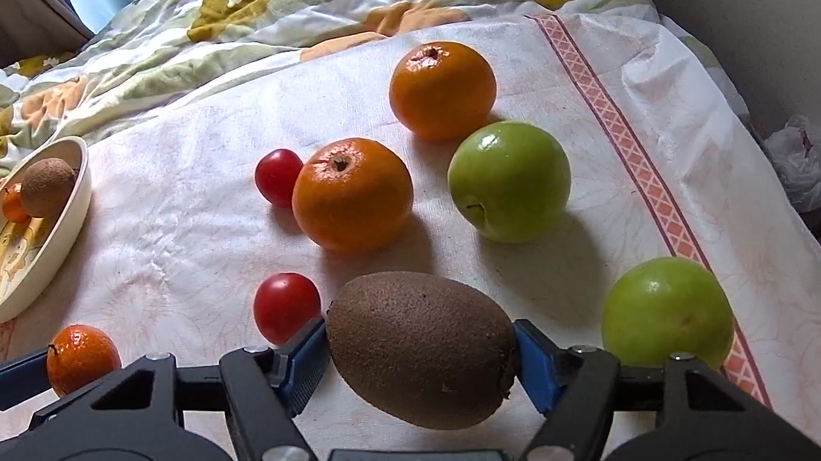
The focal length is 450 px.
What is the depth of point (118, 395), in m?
0.070
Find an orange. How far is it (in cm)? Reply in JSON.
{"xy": [354, 188], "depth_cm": 19.9}
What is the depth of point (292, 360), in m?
0.104
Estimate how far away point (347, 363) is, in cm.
12.3
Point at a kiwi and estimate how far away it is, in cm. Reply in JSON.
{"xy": [424, 346], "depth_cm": 11.4}
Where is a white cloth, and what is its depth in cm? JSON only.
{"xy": [166, 265], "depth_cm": 24.8}
